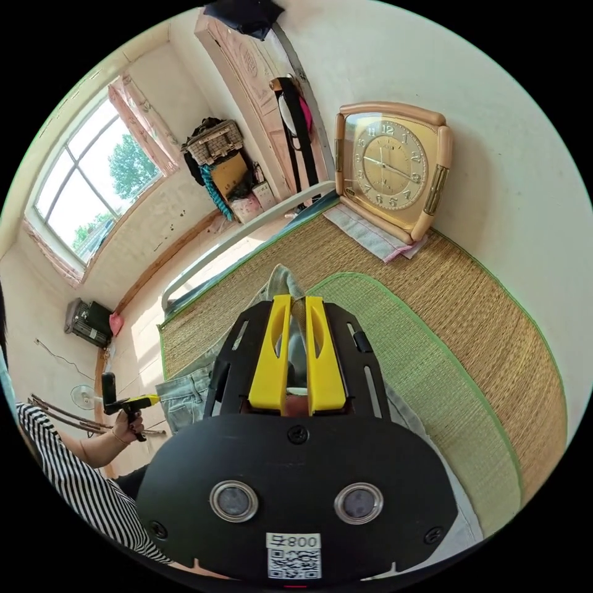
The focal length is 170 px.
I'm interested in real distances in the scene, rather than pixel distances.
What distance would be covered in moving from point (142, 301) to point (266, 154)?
2.348 metres

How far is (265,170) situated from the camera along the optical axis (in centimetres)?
118.5

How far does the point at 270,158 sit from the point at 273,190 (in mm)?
312

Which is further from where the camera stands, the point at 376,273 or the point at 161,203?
the point at 161,203

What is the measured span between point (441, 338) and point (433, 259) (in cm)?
18.8

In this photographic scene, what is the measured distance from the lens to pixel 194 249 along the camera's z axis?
5.993ft

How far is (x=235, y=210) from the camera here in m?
1.461

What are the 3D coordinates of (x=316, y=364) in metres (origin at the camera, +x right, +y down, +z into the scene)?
(0.008, 0.028, 0.073)

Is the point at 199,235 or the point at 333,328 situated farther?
the point at 199,235

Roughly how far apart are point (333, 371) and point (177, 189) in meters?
2.442

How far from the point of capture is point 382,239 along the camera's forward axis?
37.0 centimetres

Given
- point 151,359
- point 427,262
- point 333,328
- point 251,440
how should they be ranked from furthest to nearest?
1. point 151,359
2. point 427,262
3. point 333,328
4. point 251,440

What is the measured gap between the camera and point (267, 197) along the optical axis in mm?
1426

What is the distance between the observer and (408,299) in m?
0.306

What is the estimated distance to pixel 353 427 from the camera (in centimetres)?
4.6

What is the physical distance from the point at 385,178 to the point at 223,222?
1.895 metres

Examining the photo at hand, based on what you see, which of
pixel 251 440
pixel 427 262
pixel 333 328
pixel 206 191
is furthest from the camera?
pixel 206 191

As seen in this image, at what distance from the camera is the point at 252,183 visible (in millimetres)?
1338

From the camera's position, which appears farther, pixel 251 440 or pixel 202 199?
pixel 202 199

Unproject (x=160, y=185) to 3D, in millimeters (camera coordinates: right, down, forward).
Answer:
(-1599, -1354, 1363)

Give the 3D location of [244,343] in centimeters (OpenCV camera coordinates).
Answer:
(-2.6, 2.0, 8.0)

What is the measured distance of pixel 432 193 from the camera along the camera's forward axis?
8.83 inches

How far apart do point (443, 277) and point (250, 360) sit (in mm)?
412
